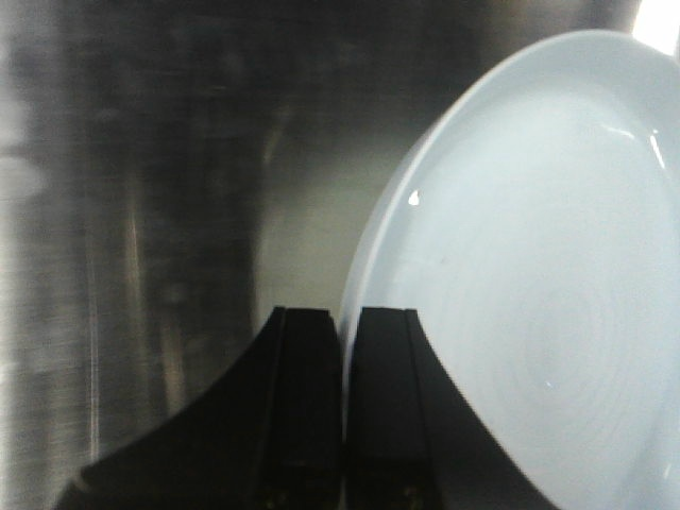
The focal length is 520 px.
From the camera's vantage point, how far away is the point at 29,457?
183mm

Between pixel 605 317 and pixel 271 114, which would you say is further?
pixel 271 114

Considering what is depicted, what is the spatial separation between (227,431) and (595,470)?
15.2 centimetres

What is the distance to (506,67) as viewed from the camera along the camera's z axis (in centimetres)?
14.1

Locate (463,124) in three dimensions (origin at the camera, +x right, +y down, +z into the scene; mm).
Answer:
(37, -29, 141)

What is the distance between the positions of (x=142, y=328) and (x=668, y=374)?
0.189 m

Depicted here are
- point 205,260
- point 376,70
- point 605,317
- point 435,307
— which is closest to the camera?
point 435,307

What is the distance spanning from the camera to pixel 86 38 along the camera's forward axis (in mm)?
192

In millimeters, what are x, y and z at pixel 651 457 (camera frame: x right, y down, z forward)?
(114, 78, 185)

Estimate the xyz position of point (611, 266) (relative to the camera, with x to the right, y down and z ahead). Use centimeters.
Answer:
(9.3, 1.0, 17.3)

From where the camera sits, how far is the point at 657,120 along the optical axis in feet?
0.552

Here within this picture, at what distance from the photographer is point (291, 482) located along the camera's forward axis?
0.071 m

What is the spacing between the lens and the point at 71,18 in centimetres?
19.1

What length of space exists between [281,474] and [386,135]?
0.170 meters

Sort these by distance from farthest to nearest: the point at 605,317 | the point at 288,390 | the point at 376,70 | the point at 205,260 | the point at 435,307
the point at 376,70 → the point at 205,260 → the point at 605,317 → the point at 435,307 → the point at 288,390

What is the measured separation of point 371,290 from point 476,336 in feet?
0.152

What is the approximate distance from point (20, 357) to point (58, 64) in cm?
10.5

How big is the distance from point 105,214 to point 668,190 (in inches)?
7.73

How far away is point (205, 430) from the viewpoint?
7.1cm

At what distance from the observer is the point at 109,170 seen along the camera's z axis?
0.633 ft

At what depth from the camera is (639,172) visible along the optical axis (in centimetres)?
17.3

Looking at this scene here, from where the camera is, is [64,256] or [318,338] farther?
[64,256]

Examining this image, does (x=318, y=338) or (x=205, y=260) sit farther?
(x=205, y=260)
